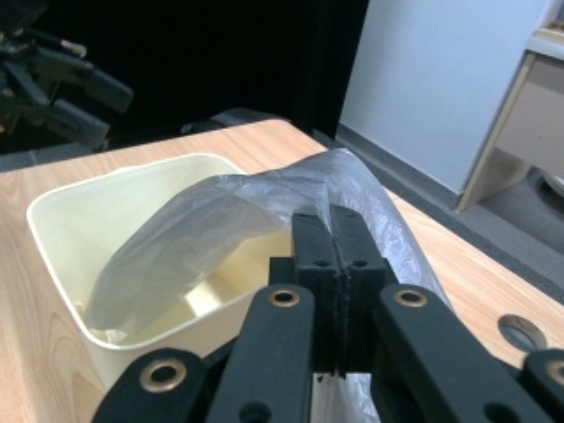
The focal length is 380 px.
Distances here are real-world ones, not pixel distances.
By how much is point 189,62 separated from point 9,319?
131.5 cm

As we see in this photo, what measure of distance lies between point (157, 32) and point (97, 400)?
4.408 ft

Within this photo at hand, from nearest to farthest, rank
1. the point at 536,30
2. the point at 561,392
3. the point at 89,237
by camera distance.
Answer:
1. the point at 561,392
2. the point at 89,237
3. the point at 536,30

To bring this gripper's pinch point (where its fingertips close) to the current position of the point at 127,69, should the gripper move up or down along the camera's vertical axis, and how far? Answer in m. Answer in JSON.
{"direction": "up", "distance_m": 0.510}

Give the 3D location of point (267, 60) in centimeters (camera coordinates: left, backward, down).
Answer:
(6.3, -165.7, -65.2)

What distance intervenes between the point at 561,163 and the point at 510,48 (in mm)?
427

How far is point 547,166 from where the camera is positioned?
4.339 ft

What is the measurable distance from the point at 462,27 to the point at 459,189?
2.052 feet

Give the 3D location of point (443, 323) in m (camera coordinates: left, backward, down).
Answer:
(-0.026, -0.062, 0.018)

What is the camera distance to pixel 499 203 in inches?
66.60

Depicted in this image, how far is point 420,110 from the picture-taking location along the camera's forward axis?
5.289ft

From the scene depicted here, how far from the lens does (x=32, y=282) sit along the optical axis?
387 millimetres

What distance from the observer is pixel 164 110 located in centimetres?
155.7

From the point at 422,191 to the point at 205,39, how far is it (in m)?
1.10

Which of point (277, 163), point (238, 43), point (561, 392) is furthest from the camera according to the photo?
point (238, 43)

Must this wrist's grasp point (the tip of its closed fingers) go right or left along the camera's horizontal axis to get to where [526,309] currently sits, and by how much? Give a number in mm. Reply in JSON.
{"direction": "right", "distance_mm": 267}

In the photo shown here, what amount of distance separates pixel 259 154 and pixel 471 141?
1.16 metres

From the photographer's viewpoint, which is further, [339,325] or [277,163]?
[277,163]

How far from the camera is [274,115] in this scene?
5.962 feet

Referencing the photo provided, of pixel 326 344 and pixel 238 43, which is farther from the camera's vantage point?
pixel 238 43

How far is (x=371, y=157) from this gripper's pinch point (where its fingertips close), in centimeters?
184.4

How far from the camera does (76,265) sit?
1.004 feet

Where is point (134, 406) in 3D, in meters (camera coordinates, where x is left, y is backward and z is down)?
(0.019, -0.049, 0.025)

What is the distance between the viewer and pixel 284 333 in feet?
0.20

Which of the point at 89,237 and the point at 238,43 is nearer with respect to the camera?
the point at 89,237

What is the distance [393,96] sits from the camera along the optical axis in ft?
5.54

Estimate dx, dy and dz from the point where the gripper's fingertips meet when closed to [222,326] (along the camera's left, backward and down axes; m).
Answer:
(0.046, -0.113, 0.061)
